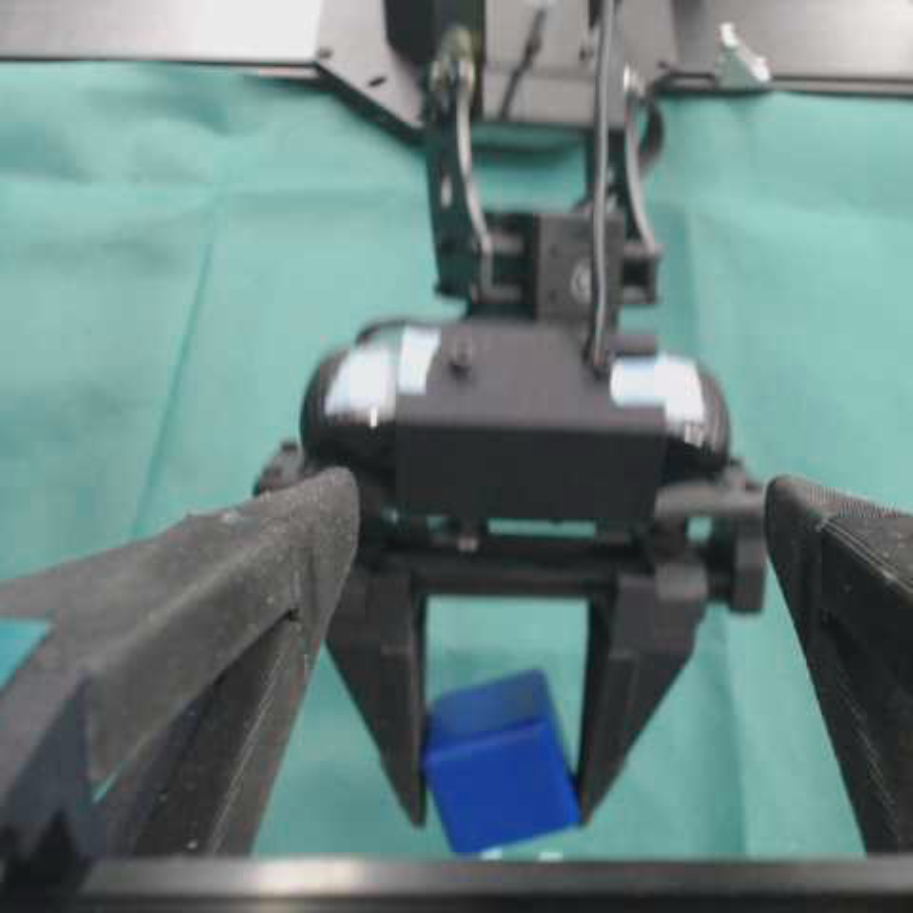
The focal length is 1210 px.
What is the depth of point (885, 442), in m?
0.527
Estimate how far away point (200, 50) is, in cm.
67.0
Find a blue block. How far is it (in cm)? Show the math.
Position in the image: (497, 771)
Edges: (429, 781), (561, 745)
Span in pixels = sqrt((561 - 429)^2 + (781 - 745)^2) = 137 px
Actual span: about 3.2 cm
Depth = focal length * actual span / span in pixels = 1210 * 3.2 / 137 = 28.3 cm
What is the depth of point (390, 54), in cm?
65.0
